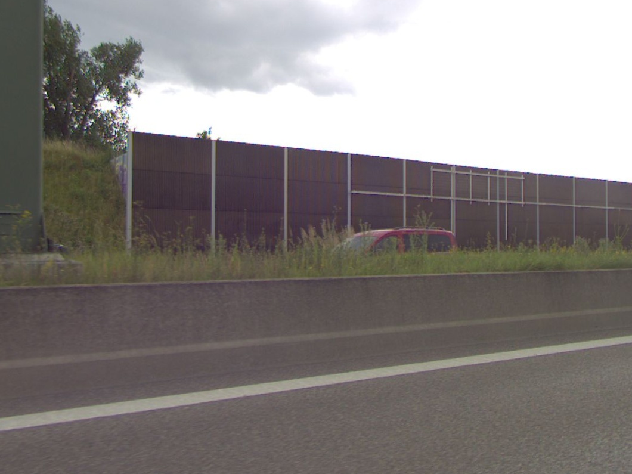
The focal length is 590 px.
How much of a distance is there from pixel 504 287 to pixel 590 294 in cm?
204

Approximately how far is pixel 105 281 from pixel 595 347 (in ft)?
20.1

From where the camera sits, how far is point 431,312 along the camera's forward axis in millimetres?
7799

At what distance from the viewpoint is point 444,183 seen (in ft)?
148

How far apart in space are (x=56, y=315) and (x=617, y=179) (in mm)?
61936

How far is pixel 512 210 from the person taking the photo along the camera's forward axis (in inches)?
1953

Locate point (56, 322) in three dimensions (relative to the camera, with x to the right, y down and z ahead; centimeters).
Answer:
(-233, 74, 511)

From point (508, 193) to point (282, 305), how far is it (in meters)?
45.8

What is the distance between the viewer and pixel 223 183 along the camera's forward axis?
3452 cm

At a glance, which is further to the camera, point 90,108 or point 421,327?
point 90,108

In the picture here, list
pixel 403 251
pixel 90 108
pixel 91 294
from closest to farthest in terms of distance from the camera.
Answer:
pixel 91 294 < pixel 403 251 < pixel 90 108

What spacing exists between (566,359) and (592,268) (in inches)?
137

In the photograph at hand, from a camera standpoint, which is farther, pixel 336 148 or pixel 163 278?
pixel 336 148

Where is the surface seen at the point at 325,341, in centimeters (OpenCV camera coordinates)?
(9, 114, 673)

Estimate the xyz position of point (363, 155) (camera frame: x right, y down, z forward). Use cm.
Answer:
(319, -540, 4057)

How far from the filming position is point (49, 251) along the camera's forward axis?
6.26 m

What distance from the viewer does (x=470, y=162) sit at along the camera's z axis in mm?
46752

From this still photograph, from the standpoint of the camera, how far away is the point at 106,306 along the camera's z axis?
539cm

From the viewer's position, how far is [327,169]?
3891cm

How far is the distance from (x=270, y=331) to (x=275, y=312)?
21 cm

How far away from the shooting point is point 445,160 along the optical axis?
45.2m

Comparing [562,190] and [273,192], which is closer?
[273,192]

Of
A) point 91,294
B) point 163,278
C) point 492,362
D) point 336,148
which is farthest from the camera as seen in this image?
point 336,148
